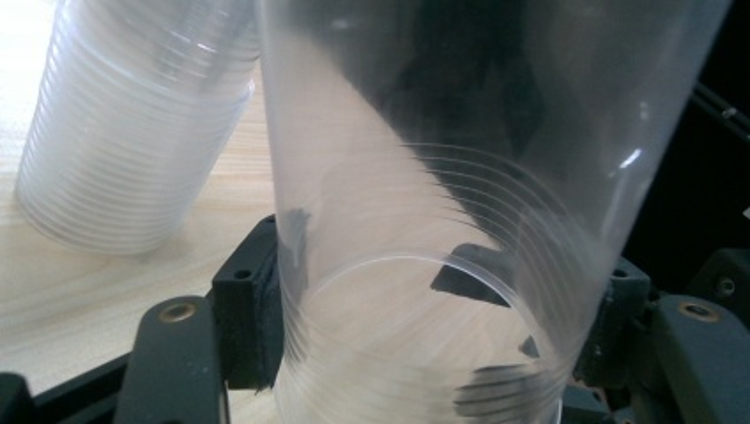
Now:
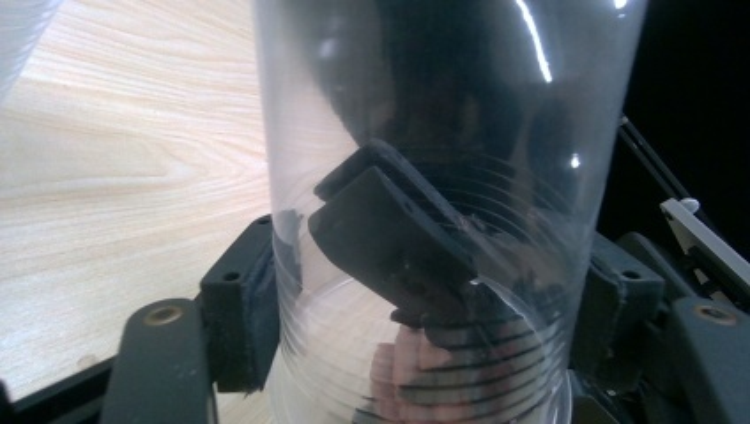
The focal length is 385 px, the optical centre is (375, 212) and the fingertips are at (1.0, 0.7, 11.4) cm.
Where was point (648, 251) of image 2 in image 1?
[738, 267]
